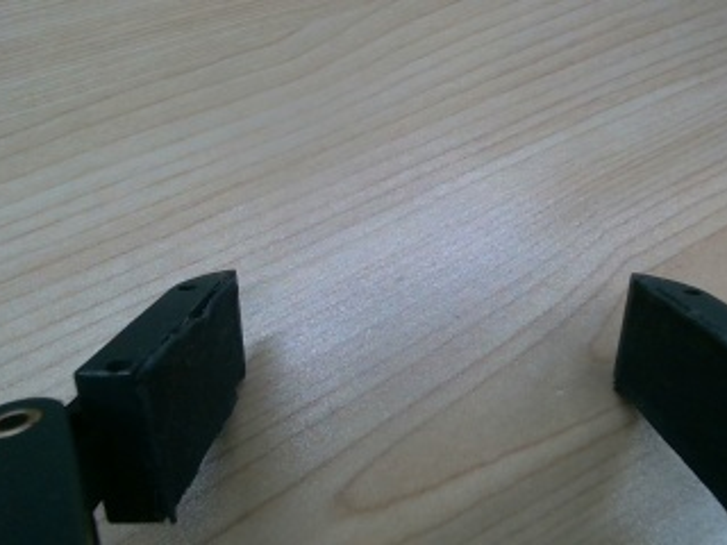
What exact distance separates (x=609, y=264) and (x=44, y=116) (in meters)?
0.160

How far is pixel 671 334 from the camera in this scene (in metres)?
0.075

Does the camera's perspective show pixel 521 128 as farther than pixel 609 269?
Yes

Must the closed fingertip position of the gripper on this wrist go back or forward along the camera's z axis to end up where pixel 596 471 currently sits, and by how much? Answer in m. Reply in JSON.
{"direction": "back", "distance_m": 0.018}

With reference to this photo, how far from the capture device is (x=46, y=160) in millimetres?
137

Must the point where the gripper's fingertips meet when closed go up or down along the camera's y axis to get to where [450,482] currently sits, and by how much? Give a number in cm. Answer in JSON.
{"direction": "down", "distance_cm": 3.4}

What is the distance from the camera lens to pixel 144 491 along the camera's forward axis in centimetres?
6.6

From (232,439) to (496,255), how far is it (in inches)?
2.83

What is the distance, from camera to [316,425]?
101 mm

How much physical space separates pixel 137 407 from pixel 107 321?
6.0 cm

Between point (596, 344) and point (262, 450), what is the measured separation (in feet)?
0.246

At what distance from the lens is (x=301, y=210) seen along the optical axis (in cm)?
12.6

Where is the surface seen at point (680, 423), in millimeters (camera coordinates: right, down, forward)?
(49, 24, 75)

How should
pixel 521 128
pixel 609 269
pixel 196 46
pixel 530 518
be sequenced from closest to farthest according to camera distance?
1. pixel 530 518
2. pixel 609 269
3. pixel 521 128
4. pixel 196 46

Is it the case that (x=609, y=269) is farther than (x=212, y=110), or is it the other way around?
(x=212, y=110)

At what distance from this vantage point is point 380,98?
0.143 metres

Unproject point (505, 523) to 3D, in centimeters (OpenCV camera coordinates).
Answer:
(2.7, 4.8, 9.2)

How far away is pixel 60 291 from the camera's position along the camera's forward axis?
0.118 meters

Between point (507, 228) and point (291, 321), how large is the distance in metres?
0.057

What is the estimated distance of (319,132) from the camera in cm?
13.8

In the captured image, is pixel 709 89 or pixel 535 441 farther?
pixel 709 89

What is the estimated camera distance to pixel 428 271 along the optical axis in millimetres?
117

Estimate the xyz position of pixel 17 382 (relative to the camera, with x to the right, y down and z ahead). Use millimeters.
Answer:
(-74, 24, 108)

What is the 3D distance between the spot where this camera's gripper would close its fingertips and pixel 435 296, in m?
0.003

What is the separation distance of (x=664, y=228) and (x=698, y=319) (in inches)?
2.32

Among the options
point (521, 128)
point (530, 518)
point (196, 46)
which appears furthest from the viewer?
point (196, 46)

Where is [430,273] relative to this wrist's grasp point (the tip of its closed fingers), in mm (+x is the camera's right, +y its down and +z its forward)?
(2, -7, 3)
